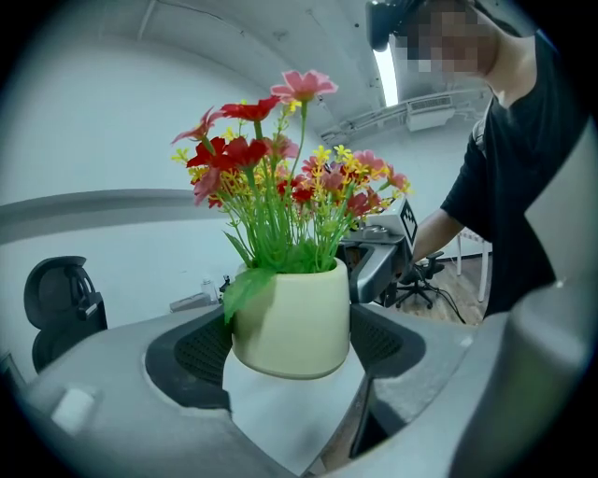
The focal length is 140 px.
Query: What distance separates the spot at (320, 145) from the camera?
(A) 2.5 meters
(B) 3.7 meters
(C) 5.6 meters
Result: A
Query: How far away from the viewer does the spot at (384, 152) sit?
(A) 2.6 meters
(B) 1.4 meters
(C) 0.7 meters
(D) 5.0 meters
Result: A
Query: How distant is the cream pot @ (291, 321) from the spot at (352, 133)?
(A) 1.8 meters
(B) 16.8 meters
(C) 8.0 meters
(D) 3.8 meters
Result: D
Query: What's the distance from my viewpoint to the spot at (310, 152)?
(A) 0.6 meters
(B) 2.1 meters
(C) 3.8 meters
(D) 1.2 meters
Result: B
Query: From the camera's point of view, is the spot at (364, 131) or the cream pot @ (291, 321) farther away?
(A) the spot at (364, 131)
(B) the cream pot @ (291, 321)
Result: A
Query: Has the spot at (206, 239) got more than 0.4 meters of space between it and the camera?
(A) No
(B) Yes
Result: B
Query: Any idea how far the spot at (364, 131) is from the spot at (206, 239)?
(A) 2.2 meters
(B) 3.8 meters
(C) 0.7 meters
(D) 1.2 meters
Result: B
